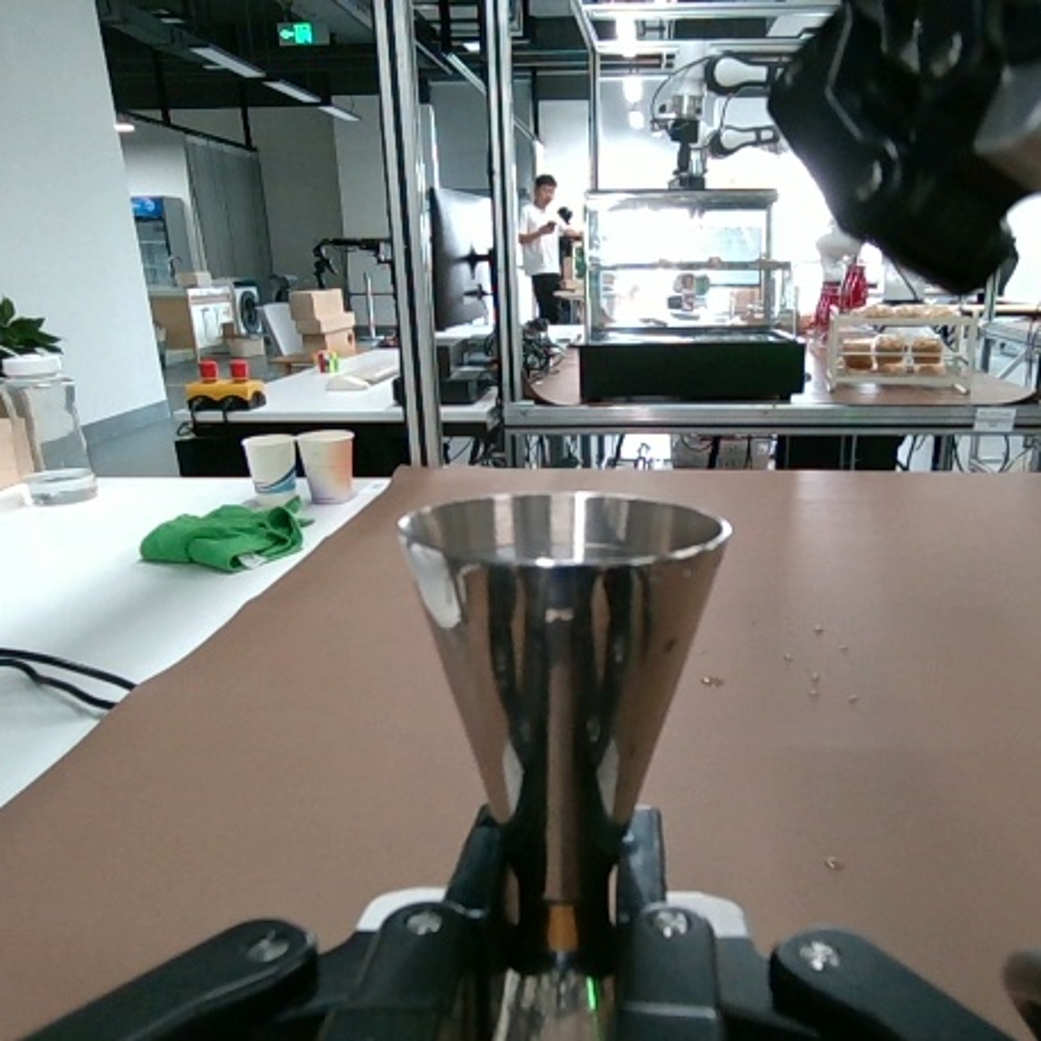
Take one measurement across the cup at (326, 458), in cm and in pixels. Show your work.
Actual span ≈ 9.6 cm
Opposite edges: (326, 430), (326, 503)
Span in the image = 503 − 430 = 73 px
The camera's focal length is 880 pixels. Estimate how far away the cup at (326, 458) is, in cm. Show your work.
Depth = focal length × actual span ÷ span in the image = 880 × 9.6 ÷ 73 = 115.7 cm
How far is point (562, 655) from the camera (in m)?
0.108
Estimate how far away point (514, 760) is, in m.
0.117
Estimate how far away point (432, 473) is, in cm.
125.7
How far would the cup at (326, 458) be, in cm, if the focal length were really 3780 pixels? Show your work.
Depth = focal length × actual span ÷ span in the image = 3780 × 9.6 ÷ 73 = 497.1 cm
